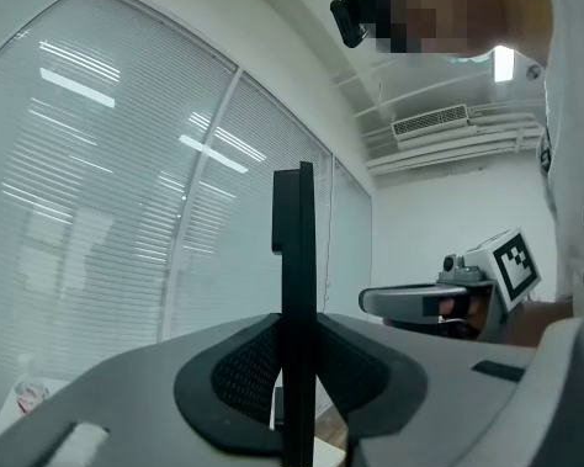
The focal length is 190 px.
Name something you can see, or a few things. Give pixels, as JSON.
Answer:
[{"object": "handset", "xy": [292, 268]}]

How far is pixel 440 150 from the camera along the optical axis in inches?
65.06

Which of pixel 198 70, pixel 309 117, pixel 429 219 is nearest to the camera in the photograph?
pixel 198 70

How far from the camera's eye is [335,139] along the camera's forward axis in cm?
164.9

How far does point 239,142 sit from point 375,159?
77.92 inches

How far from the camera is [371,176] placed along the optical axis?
2.333 meters

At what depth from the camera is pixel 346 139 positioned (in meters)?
1.850

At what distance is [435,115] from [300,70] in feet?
4.643

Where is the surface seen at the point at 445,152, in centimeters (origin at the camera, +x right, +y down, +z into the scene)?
(172.2, -89.5, 162.5)

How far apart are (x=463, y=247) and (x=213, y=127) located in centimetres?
255.2

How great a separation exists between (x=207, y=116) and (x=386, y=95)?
6.784ft

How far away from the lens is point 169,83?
0.600 meters

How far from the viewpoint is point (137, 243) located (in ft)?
1.810

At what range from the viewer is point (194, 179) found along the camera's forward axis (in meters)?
0.686

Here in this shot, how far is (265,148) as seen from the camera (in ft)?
3.378

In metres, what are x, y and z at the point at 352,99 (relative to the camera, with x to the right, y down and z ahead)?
(0.779, -1.700, 1.972)

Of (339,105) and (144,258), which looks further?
(339,105)

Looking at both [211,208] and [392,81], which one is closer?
[211,208]
